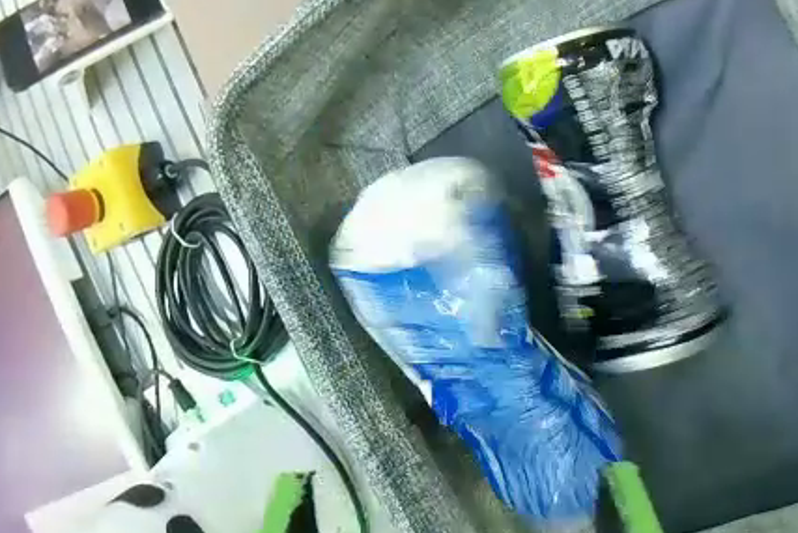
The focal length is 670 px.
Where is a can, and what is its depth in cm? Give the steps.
Location: (636, 290)
Opposite edges: (564, 36), (658, 363)
Size in pixels = √((658 - 564)² + (363 - 36)²) = 340 px
Physical size ≈ 11.4 cm
Distance = focal length · physical size / size in pixels = 670 · 11.4 / 340 = 22.5 cm
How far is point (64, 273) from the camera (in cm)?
61.0
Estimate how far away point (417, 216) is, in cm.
22.1
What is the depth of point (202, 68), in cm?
33.0
